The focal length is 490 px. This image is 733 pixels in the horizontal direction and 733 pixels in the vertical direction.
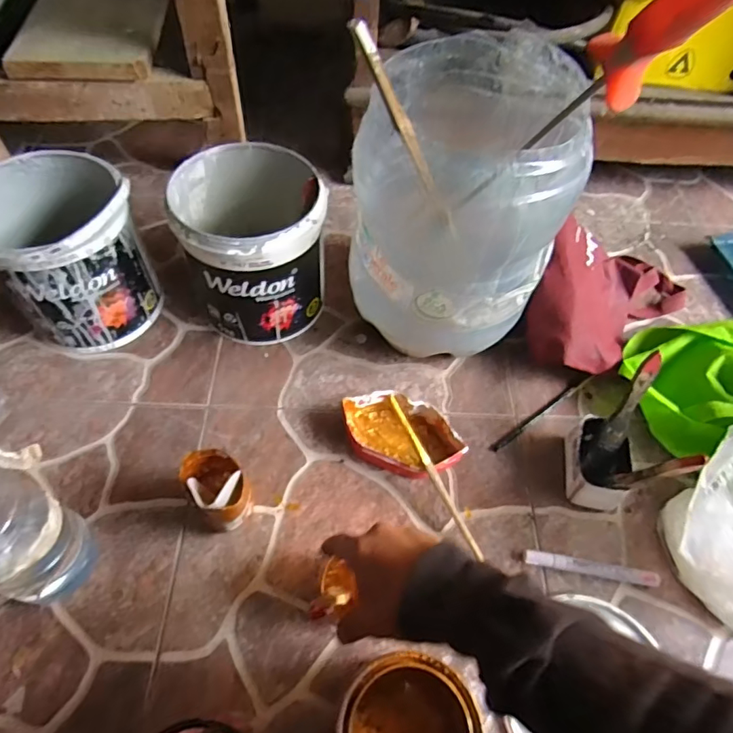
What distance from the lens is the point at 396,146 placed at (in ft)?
1.497

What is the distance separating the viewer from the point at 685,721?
222mm

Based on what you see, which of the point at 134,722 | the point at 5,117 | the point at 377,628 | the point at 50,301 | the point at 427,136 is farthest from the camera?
the point at 5,117

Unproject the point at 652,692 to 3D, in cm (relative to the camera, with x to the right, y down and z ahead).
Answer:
(13.6, 15.5, 23.5)

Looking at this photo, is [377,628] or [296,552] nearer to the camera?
[377,628]

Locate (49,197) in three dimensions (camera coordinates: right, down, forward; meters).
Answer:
(-0.413, -0.219, 0.642)

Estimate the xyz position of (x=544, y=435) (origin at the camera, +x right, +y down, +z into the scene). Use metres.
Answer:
(0.231, 0.089, 0.640)

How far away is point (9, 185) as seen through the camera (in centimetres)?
60.7

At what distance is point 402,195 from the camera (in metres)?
0.480

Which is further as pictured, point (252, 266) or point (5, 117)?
point (5, 117)

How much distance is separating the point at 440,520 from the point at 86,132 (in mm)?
988

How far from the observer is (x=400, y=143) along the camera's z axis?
0.452 m

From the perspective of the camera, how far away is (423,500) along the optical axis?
0.582 m

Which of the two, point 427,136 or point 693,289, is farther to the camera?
point 693,289

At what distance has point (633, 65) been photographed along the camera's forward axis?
11.25 inches

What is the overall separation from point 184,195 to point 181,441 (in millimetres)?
309

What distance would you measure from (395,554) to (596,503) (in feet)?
1.121

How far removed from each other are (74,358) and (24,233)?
0.556ft

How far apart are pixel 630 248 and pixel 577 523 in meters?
0.536

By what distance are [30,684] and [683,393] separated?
775 mm

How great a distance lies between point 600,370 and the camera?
0.657 metres

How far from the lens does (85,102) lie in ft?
2.460

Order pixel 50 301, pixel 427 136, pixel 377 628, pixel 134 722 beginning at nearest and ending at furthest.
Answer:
pixel 377 628, pixel 134 722, pixel 50 301, pixel 427 136
